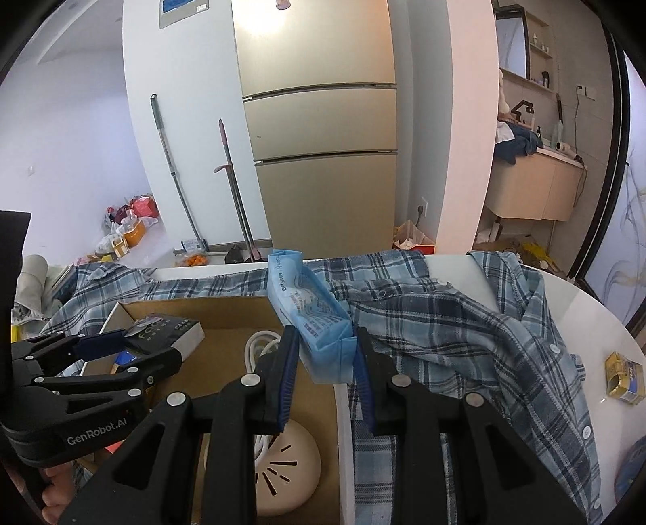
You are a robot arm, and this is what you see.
the depth at pixel (338, 271)?
Options: 30 centimetres | 126 centimetres | 61 centimetres
30 centimetres
Does the camera see pixel (314, 257) from a shorter distance than pixel (397, 192)?
Options: Yes | No
Yes
distance camera pixel (179, 115)
Options: 391 centimetres | 108 centimetres | 205 centimetres | 57 centimetres
108 centimetres
Distance of pixel (451, 344) relative to pixel (313, 100)?
Options: 82 centimetres | 53 centimetres
82 centimetres
From this vantage point, how far off is pixel (418, 69)?
Options: 133 centimetres | 198 centimetres | 89 centimetres
89 centimetres
